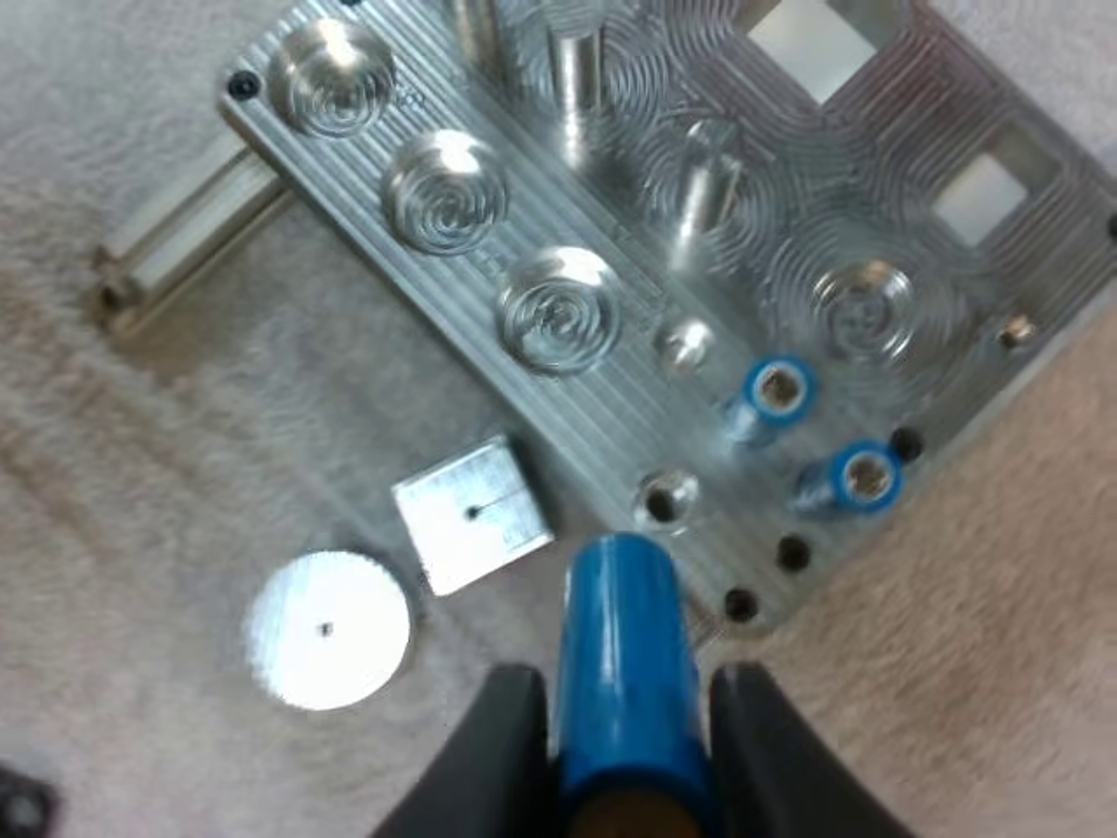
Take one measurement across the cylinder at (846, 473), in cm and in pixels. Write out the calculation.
True size: about 1.6 cm
Endpoints: (846, 450), (848, 512)
Size in pixels = sqrt((848 - 846)^2 + (512 - 450)^2) = 62 px
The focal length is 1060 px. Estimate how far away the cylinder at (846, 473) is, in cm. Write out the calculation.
Distance = focal length * true size / size in pixels = 1060 * 1.6 / 62 = 27.4 cm
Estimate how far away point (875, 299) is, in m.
0.323
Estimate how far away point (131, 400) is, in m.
0.378
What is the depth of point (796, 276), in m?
0.324
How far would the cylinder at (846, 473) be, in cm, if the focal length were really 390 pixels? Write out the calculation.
Distance = focal length * true size / size in pixels = 390 * 1.6 / 62 = 10.1 cm
